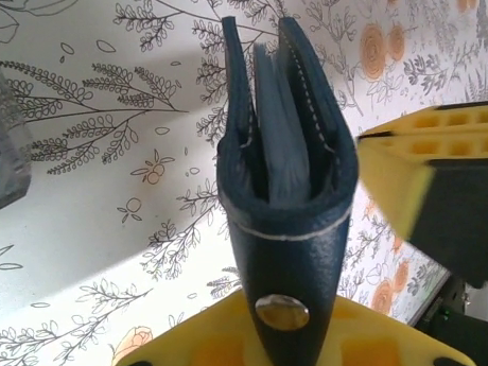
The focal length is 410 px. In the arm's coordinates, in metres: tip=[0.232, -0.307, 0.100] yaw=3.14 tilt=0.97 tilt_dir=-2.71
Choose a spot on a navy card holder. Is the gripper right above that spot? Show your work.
Navy card holder: pixel (286, 172)
Going straight down, the gripper lands at: (99, 247)
Error right in the image ~ -0.024 m, after correcting for the viewing angle (in raw pixels, the point is right of the landing spot)
Error up in the image ~ 0.036 m
Image right, in the arm's axes = (cos(yaw), sin(yaw)) = (cos(3.14), sin(3.14)) = (-1.000, 0.002)
Image up, in the arm's axes = (-sin(yaw), cos(yaw)) = (-0.002, -1.000)
Move = error right * image right + error up * image up = -0.024 * (-1.000, 0.002) + 0.036 * (-0.002, -1.000) = (0.024, -0.036) m
Goal = tip + move = (0.232, -0.307) + (0.024, -0.036) = (0.256, -0.343) m
Length of the move = sqrt(0.024**2 + (-0.036)**2) = 0.043 m
Lined up (within 0.02 m)? 0.043 >= 0.02, so no
